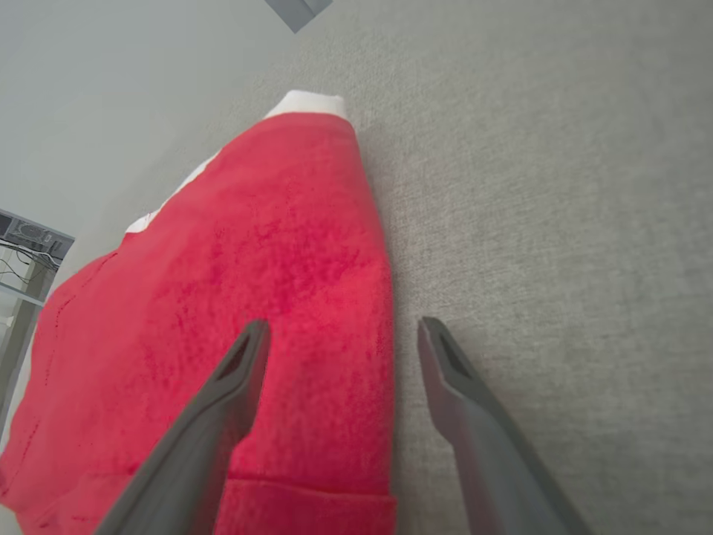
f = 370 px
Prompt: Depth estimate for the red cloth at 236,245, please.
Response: It's 12.5 cm away.

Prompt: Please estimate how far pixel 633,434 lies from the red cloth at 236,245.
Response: Somewhere around 12.1 cm.

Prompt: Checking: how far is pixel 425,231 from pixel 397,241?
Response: My estimate is 1.1 cm.

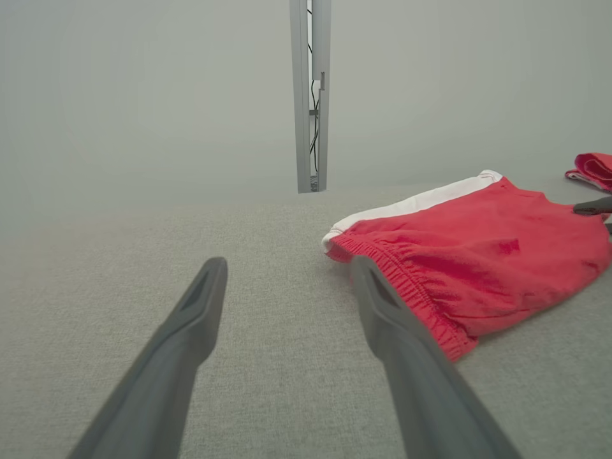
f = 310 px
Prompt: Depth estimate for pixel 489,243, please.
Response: It's 26.5 cm away.

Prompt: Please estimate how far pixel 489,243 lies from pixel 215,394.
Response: Somewhere around 24.3 cm.

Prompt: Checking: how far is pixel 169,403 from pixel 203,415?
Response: My estimate is 14.6 cm.

